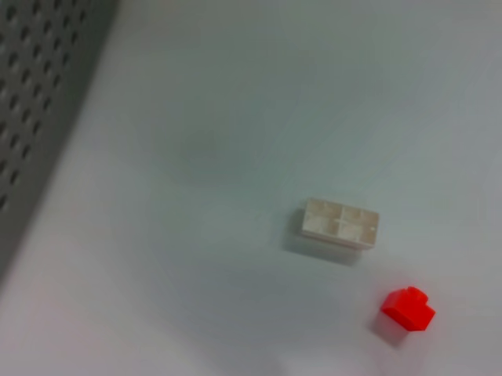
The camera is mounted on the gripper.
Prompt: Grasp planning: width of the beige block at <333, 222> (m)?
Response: 0.016 m.

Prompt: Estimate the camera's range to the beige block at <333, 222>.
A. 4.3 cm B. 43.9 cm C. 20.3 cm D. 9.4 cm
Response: C

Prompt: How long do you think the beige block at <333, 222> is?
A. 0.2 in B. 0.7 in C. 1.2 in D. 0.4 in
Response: C

